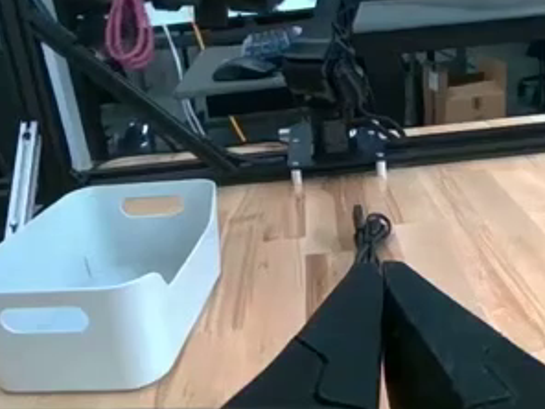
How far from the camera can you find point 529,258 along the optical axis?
0.494 m

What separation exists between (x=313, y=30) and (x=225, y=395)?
46.8 centimetres

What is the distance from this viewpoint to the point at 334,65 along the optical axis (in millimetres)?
713

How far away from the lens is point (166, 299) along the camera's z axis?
41.1 centimetres

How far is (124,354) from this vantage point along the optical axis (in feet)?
1.319

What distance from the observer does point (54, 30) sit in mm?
710

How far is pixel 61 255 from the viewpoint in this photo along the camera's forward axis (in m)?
0.525

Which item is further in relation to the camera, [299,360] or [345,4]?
[345,4]

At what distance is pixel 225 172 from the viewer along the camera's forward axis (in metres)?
0.769

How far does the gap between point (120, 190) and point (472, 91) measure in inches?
122.15

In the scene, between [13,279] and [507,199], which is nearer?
[13,279]

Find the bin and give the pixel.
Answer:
(96, 284)

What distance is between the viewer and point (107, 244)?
57.9 cm

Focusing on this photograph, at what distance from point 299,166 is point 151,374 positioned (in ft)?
1.272

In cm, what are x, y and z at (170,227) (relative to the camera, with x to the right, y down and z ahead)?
(-9.4, 2.1, 56.6)

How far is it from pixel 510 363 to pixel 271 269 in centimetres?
47.9

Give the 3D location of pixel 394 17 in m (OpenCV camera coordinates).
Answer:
(0.256, -0.390, 1.207)

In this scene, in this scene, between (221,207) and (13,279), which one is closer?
(13,279)
